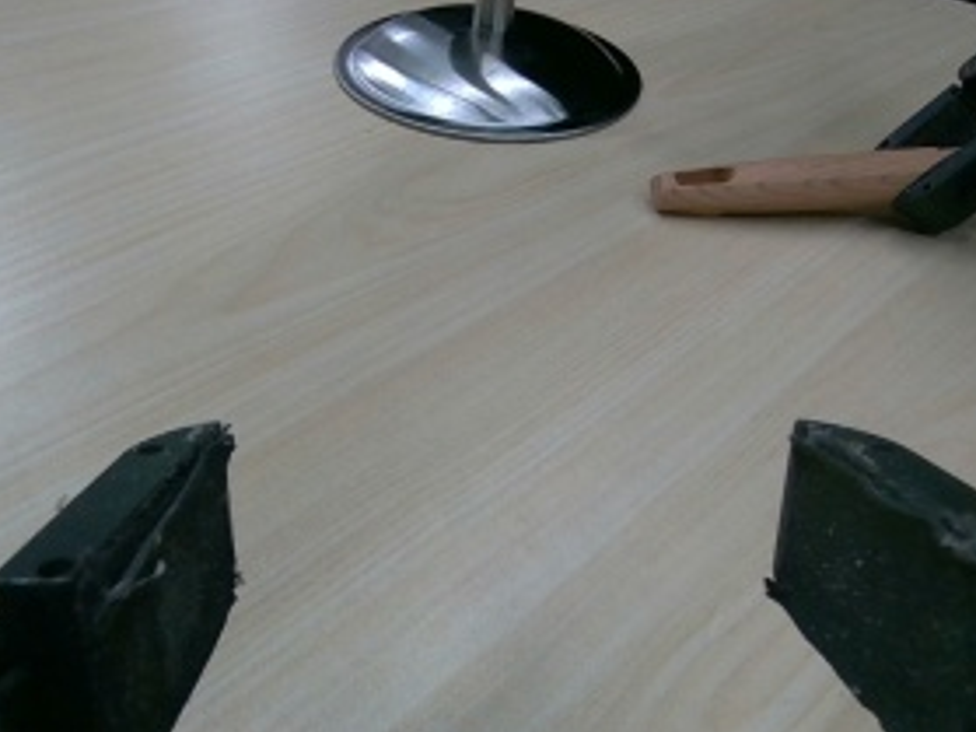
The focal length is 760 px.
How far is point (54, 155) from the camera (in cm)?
29.4
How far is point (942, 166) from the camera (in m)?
0.27
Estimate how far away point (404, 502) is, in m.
0.19
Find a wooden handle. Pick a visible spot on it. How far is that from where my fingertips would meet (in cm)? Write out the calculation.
Where the fingertips would meet: pixel (512, 460), depth ~ 11.4 cm
Wooden handle: pixel (848, 183), depth ~ 28.6 cm
Ahead = object depth - fingertip depth = 28.6 - 11.4 = 17.2 cm
Right of the fingertips ~ 14.2 cm
Down from the fingertips ~ -9.3 cm
Straight-line distance = sqrt(ahead**2 + right**2 + down**2) = sqrt(17.2**2 + 14.2**2 + (-9.3)**2) = 24.2 cm
